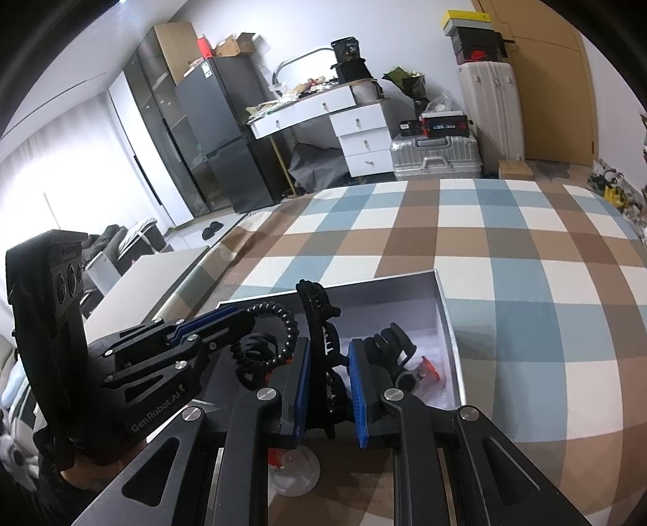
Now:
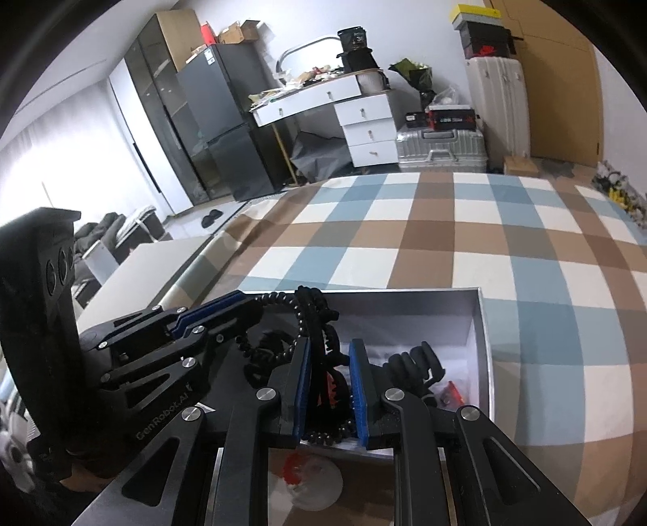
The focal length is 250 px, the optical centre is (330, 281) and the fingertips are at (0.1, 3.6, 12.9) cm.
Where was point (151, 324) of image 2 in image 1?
[152, 334]
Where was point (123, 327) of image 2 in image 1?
[128, 337]
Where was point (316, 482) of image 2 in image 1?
[297, 468]
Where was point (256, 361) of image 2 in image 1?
[246, 366]
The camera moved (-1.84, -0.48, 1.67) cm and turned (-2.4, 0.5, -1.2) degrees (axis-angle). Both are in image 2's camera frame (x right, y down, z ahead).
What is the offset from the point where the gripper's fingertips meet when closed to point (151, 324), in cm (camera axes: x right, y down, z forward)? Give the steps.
Match in image 1: (152, 334)
Lens distortion: too large to triangulate
Estimated depth ≈ 12.5 cm
Right of the camera ≈ -11.2 cm
Down from the camera ≈ 2.7 cm
From the fingertips = (right, down, depth) − fingertips = (-11.2, 2.7, 12.5) − (0.1, 3.6, 12.9) = (-11.3, -0.9, -0.4) cm
Is that point where the fingertips would close? no
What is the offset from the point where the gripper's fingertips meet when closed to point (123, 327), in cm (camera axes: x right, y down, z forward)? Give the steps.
Match in image 1: (128, 337)
Lens distortion: too large to triangulate
Estimated depth ≈ 12.3 cm
Right of the camera ≈ -14.0 cm
Down from the camera ≈ 3.1 cm
From the fingertips = (right, down, depth) − fingertips = (-14.0, 3.1, 12.3) − (0.1, 3.6, 12.9) = (-14.1, -0.5, -0.6) cm
Is that point where the fingertips would close? no
